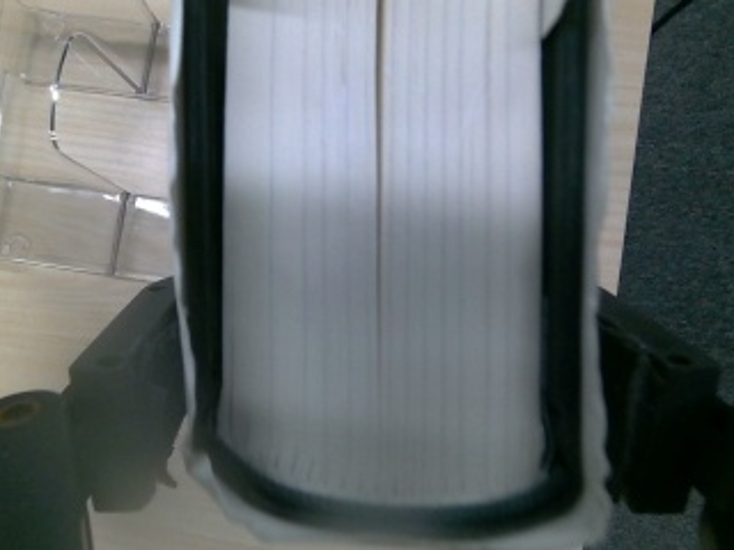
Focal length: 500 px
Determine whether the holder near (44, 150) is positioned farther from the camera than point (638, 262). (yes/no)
no

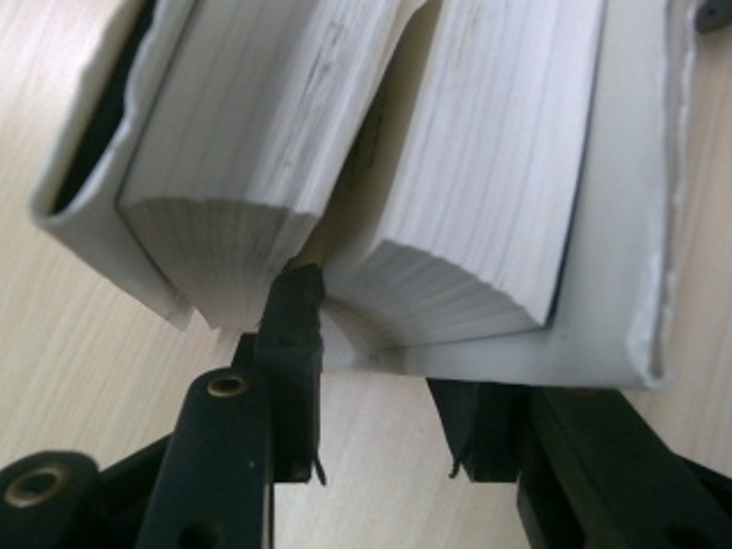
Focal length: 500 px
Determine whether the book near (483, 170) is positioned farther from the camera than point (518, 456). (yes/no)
no

